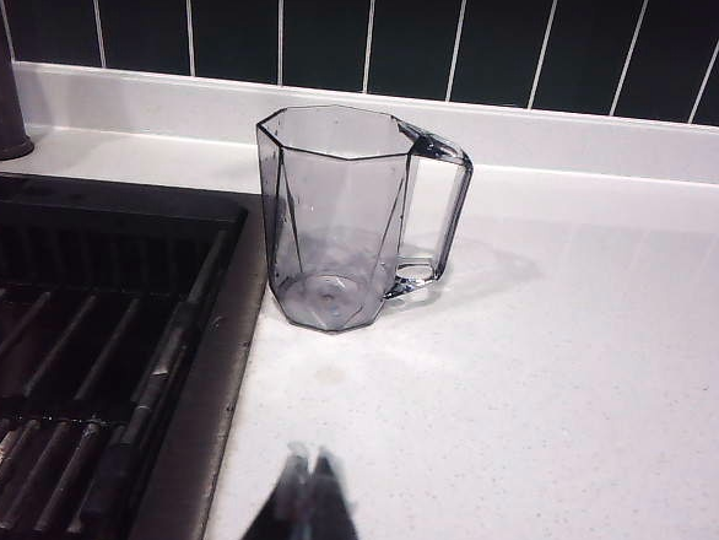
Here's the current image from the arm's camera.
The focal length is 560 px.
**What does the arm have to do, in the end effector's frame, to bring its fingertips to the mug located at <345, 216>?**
Left by 0.3 cm / down by 4.3 cm / forward by 17.4 cm.

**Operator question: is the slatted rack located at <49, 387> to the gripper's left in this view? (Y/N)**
Y.

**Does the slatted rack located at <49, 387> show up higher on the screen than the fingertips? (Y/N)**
Y.

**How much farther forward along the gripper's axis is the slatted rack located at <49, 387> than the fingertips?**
17.6 cm.

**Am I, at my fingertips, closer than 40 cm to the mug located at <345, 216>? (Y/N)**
Y.

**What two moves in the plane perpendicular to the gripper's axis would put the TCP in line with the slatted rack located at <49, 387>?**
Left by 18.1 cm / down by 16.1 cm.

